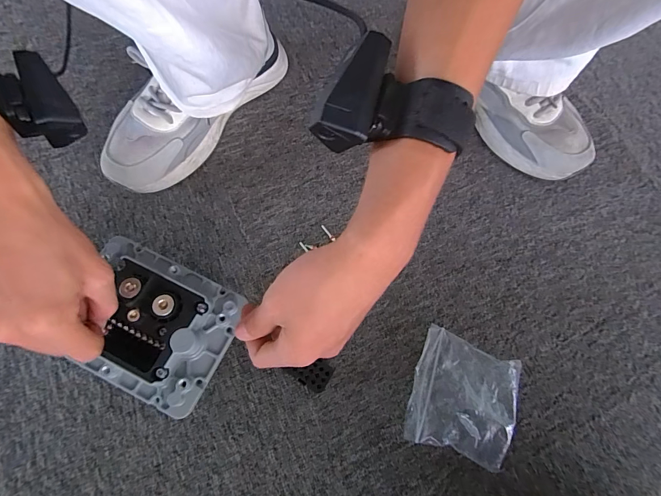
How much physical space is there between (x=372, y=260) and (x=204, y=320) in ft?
0.631

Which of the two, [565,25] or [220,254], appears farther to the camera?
[220,254]

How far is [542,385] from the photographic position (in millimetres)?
352

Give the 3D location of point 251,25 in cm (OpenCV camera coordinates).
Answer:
(-7.0, -19.7, 30.6)

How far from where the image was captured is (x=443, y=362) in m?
0.341

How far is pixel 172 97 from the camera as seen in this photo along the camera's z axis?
31.7 centimetres

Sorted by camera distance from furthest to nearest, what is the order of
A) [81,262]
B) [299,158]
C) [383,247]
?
[299,158]
[81,262]
[383,247]

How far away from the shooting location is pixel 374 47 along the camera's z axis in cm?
20.8

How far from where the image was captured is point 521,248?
0.401m

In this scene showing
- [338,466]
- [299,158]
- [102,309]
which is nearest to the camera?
[102,309]

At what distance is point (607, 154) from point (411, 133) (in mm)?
407

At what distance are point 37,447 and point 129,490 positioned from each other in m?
0.094

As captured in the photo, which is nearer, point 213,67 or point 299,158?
point 213,67

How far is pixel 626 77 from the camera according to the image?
0.504m

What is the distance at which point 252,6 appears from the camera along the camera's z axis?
307 mm

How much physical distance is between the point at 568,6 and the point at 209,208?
38.9cm

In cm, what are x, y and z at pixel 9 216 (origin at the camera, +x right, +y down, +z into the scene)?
(-20.7, -2.0, 22.3)

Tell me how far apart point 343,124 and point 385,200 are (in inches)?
1.97

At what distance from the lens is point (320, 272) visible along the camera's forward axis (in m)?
0.209

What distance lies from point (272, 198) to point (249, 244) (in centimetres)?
6.3

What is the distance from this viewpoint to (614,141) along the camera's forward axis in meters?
0.460

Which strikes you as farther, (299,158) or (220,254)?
(299,158)

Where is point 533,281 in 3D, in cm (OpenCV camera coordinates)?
(22.8, 3.7, 38.8)
